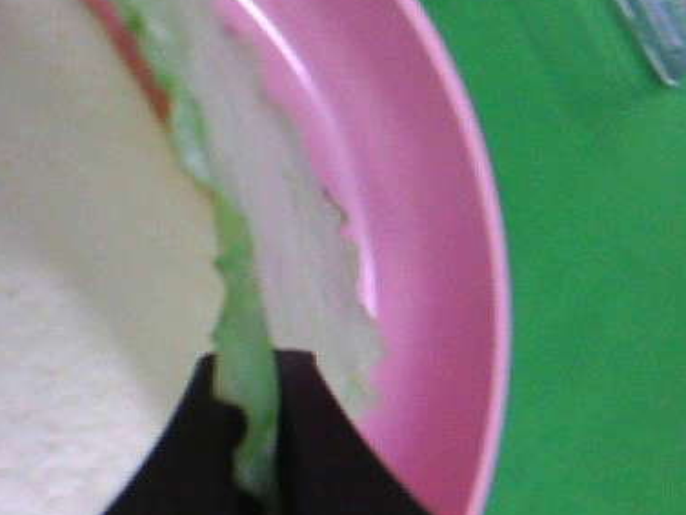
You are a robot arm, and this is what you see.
Estimate depth: point (x=79, y=193). Answer in m. Round it.
Answer:
0.15m.
Estimate depth: point (x=377, y=75). Answer in m. Round it.
Answer:
0.18m.
Estimate depth: point (x=603, y=430). Answer in m. Round it.
Answer:
0.26m.
Estimate depth: point (x=373, y=0). Answer in m. Round it.
Answer:
0.17m.
Estimate depth: point (x=15, y=264). Answer in m. Round it.
Answer:
0.14m.
Estimate depth: point (x=71, y=417). Answer in m. Round it.
Answer:
0.15m.
Say whether point (x=2, y=343) is located less than 0.2m from the camera that shot this.
Answer:
Yes.
